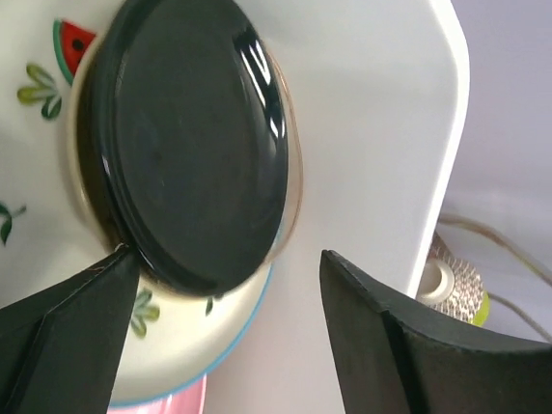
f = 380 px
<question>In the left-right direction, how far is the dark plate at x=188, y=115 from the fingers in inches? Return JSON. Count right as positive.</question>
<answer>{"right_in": -0.7}</answer>
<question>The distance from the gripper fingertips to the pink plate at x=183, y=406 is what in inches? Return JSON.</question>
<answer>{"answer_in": 5.6}</answer>
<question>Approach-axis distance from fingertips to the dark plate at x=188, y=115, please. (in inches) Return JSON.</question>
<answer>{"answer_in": 2.3}</answer>
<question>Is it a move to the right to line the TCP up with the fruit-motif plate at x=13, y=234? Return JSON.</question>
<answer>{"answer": false}</answer>
